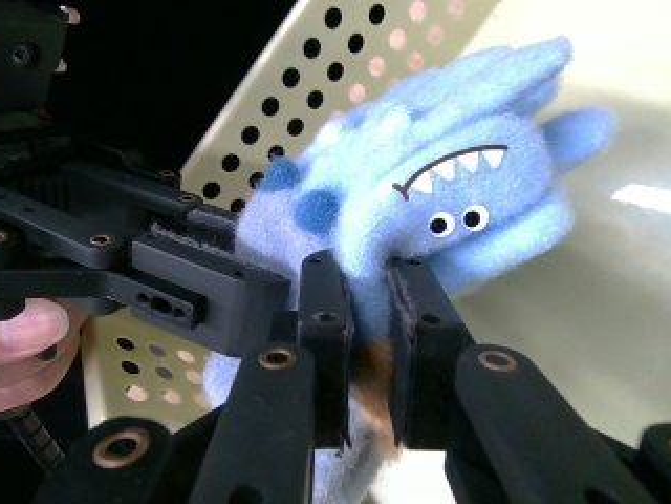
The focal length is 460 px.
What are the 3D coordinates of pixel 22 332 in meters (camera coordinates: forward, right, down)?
(0.121, -0.087, 0.022)

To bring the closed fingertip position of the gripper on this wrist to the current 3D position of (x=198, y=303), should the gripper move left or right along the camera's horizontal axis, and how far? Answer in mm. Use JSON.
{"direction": "left", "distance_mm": 36}

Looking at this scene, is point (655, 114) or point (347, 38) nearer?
point (655, 114)

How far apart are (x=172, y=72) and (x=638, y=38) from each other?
0.802ft

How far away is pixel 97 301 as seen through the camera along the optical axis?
11.5cm

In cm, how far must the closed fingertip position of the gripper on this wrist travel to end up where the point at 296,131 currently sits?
12.8

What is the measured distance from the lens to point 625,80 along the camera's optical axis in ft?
0.57

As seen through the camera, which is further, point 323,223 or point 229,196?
point 229,196

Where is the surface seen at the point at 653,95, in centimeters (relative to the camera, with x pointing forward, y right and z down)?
(16.7, 11.3, -5.6)

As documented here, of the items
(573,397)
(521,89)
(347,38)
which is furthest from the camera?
(347,38)

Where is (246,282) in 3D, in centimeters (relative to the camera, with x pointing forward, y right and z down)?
(10.6, -2.1, 0.7)

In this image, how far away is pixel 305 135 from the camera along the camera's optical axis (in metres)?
0.22

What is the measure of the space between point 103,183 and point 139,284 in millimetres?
57

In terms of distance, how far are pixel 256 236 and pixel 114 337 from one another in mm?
115

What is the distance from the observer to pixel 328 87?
0.694ft

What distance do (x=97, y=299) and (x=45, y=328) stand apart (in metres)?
0.02

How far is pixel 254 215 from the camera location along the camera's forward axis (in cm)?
13.0

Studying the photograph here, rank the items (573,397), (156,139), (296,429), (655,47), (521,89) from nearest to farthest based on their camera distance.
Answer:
(296,429), (521,89), (573,397), (655,47), (156,139)

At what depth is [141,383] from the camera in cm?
19.1

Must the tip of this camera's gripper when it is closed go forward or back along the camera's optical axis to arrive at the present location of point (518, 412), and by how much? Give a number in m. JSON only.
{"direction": "back", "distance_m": 0.062}

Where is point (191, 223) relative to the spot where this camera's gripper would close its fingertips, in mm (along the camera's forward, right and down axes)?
(30, -49, -15)

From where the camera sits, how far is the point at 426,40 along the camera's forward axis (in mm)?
223

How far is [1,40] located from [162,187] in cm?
6.2

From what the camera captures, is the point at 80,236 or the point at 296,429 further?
the point at 80,236

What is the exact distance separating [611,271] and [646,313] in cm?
1.7

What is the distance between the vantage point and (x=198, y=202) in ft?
0.49

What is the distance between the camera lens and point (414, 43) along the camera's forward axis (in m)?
0.22
